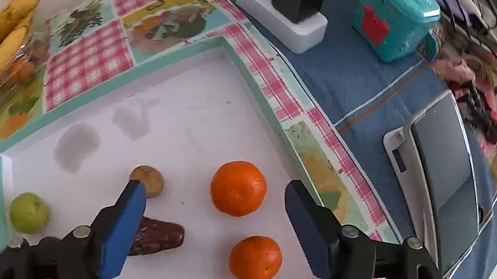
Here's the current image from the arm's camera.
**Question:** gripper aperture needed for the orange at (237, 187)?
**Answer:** 37 millimeters

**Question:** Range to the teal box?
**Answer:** 166 millimeters

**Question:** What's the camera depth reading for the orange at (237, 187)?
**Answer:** 151 millimeters

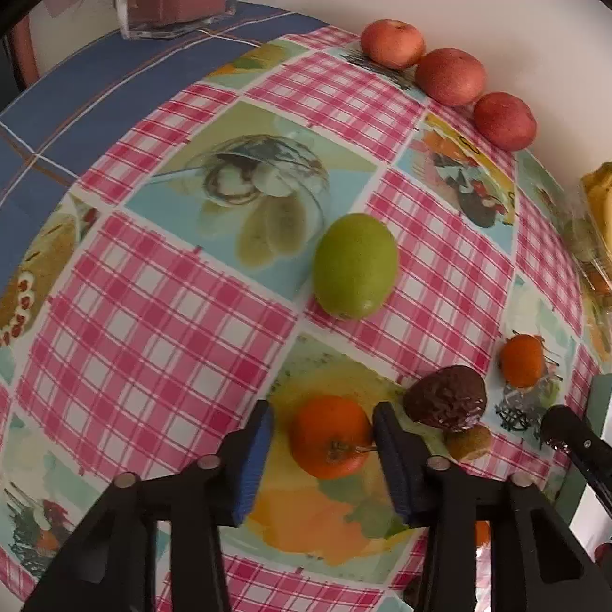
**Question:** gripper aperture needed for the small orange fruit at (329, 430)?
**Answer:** 33 millimeters

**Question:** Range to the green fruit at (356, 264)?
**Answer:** 113 millimeters

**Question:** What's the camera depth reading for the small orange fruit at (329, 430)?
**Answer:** 104 millimeters

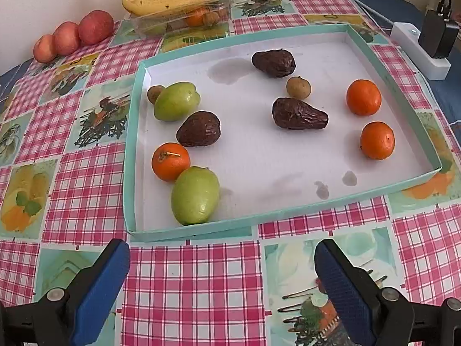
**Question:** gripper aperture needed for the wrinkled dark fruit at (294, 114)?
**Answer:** 27 millimeters

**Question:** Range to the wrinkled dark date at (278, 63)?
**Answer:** 255 millimeters

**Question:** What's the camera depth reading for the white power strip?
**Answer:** 273 millimeters

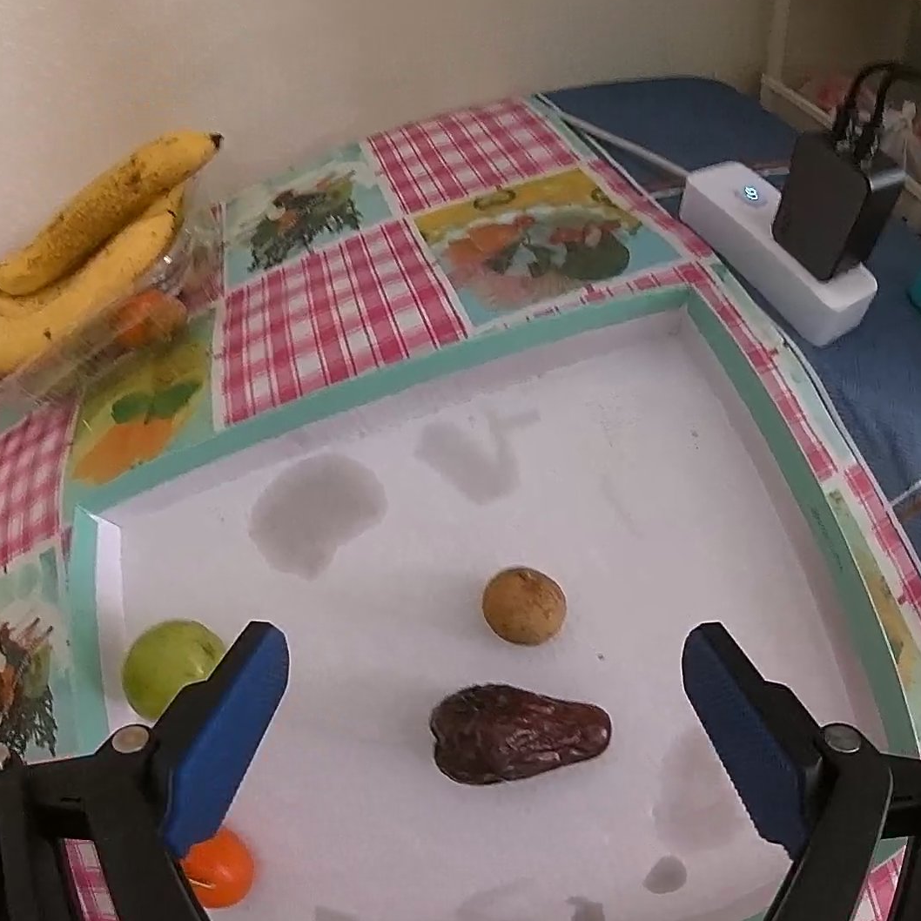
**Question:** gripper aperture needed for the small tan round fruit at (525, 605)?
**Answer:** 26 millimeters

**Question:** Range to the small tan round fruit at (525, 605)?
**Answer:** 160 millimeters

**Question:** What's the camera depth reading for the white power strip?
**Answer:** 229 millimeters

